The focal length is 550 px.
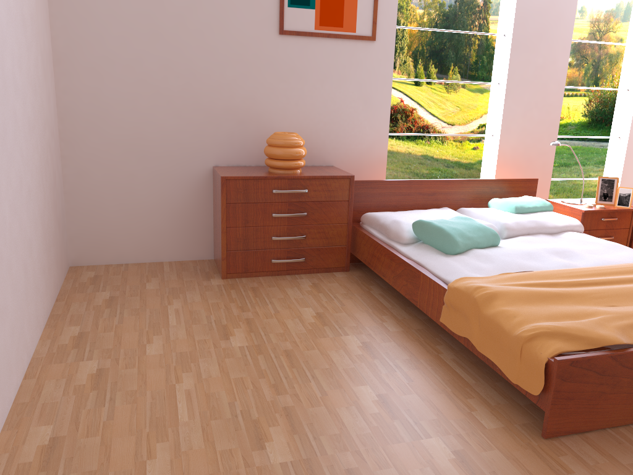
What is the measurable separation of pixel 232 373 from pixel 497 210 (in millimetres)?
2209

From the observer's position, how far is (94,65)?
316 cm

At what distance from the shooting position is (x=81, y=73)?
3.15 meters

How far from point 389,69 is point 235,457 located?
2770mm

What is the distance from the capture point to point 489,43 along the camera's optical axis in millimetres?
5932

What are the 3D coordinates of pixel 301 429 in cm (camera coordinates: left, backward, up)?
(5, -186, -65)

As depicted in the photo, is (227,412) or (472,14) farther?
(472,14)

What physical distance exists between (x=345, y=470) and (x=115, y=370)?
105 cm

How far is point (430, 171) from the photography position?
6.23 meters

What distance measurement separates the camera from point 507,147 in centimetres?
409

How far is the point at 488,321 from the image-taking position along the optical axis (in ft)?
7.02

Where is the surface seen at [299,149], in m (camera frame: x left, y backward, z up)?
(0.10, -3.30, 0.53)

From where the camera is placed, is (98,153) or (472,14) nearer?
(98,153)

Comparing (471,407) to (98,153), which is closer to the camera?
(471,407)

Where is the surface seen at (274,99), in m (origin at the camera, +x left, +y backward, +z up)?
(0.27, -3.50, 0.88)

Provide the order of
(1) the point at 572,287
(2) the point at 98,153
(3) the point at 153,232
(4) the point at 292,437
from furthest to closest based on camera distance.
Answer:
(3) the point at 153,232 > (2) the point at 98,153 > (1) the point at 572,287 > (4) the point at 292,437

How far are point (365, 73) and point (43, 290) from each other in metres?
2.34

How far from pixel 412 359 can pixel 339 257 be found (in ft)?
3.93

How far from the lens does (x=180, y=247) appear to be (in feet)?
11.7

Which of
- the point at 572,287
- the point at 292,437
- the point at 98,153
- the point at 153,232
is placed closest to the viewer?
the point at 292,437

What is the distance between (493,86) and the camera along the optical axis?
4092 millimetres

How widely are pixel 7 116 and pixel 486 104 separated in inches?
204

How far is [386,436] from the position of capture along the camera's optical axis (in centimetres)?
184
